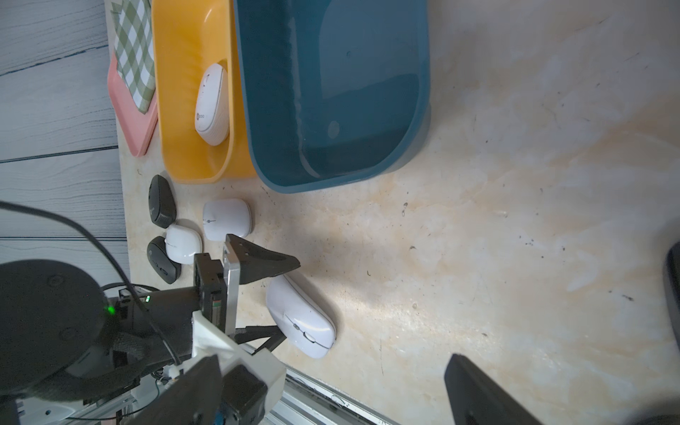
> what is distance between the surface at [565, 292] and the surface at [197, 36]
0.473 m
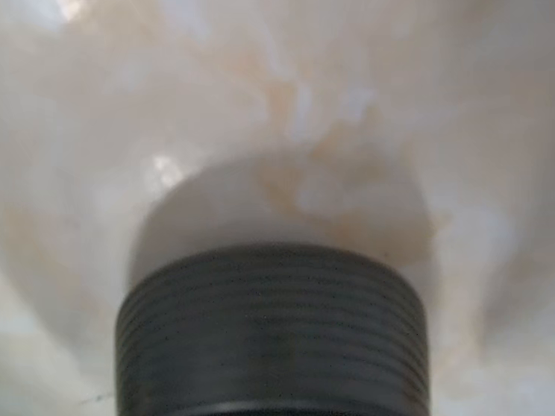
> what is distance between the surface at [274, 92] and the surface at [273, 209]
0.020 m
